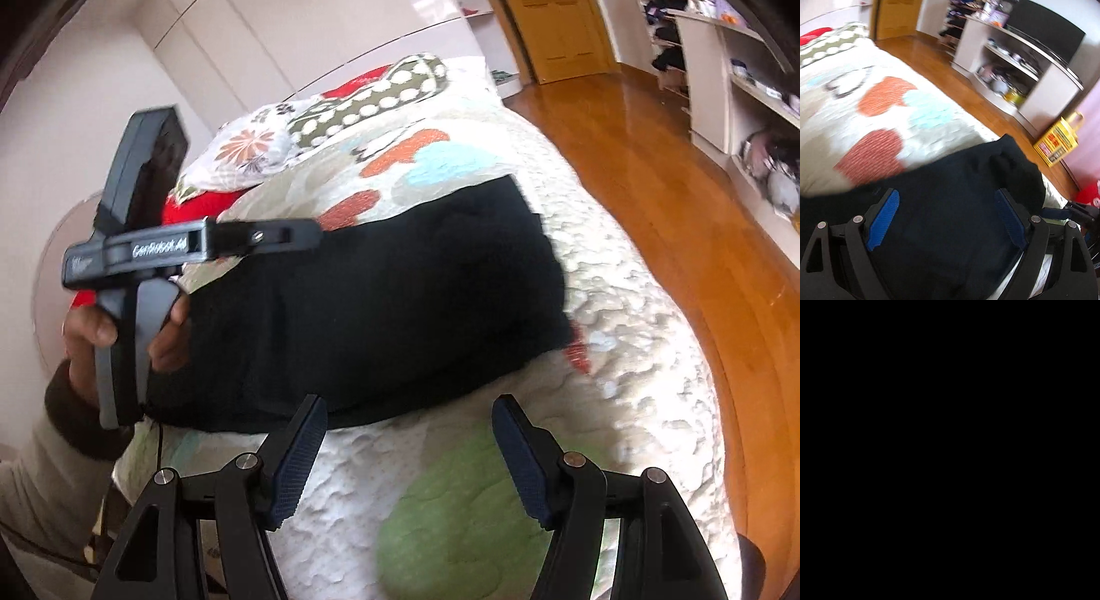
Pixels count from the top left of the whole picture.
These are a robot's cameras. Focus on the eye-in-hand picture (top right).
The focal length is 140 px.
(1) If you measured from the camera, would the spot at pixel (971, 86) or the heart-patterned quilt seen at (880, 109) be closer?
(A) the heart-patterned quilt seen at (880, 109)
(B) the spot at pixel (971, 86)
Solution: A
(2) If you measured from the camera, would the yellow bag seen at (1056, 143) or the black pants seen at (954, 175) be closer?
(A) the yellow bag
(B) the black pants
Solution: B
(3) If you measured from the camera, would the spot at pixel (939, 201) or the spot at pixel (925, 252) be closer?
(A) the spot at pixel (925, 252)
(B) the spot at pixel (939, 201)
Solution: A
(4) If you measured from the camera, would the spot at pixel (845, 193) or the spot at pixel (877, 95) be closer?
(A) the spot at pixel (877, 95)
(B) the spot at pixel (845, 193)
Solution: B
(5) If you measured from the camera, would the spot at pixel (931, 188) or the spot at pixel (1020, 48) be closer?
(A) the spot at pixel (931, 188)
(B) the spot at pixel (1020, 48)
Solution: A
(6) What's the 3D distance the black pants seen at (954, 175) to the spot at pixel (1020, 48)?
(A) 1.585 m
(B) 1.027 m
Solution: A
